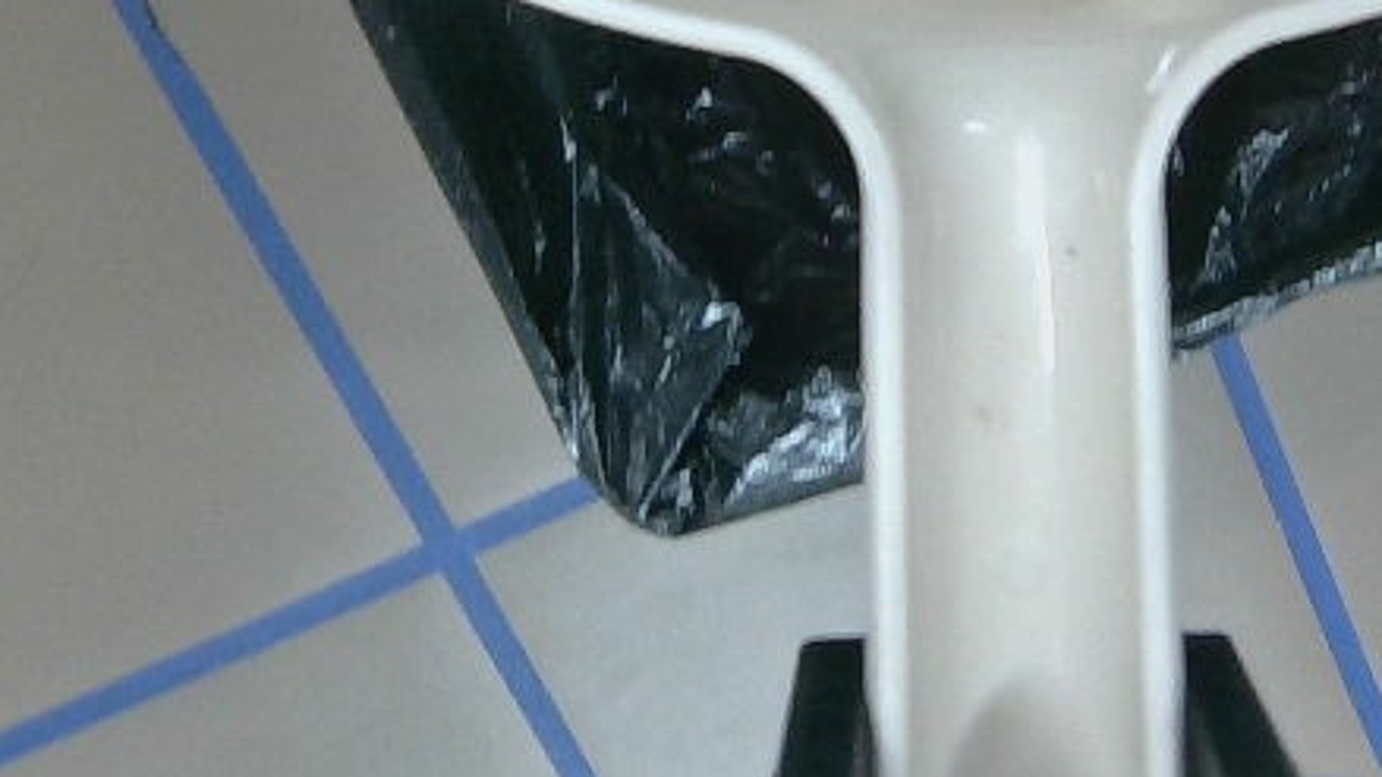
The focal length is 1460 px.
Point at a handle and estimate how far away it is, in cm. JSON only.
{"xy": [1024, 671], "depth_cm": 14.0}
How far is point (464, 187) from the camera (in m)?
0.298
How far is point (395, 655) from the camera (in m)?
0.429
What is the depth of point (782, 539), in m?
0.436
